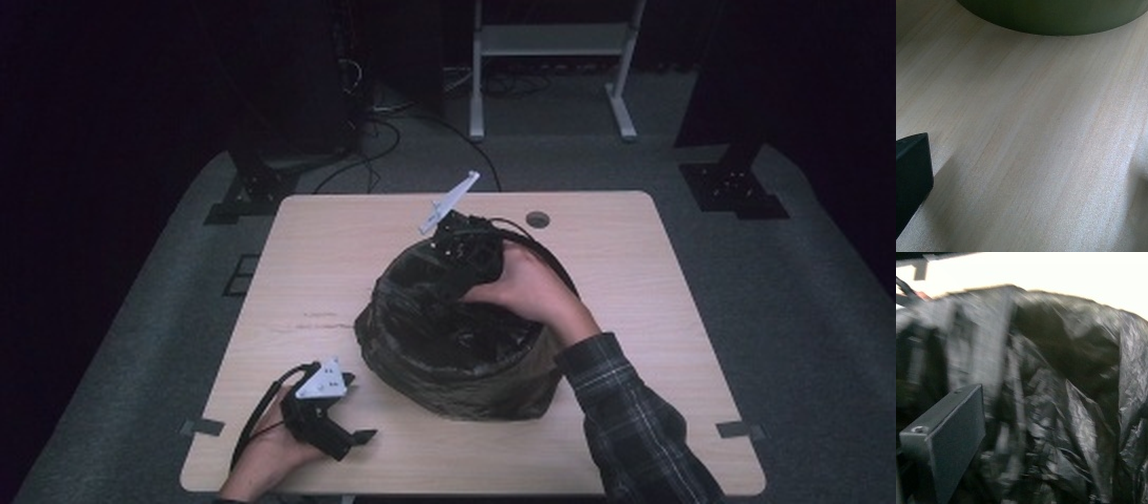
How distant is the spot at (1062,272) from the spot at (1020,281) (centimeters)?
6.9 centimetres

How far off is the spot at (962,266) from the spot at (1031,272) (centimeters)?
11.4 centimetres

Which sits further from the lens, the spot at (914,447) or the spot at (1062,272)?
The spot at (1062,272)

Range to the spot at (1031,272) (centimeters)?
36.5 centimetres

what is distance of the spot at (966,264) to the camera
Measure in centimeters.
39.0 centimetres

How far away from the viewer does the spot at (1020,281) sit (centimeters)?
36.0 centimetres

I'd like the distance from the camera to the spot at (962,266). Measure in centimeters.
39.0 centimetres

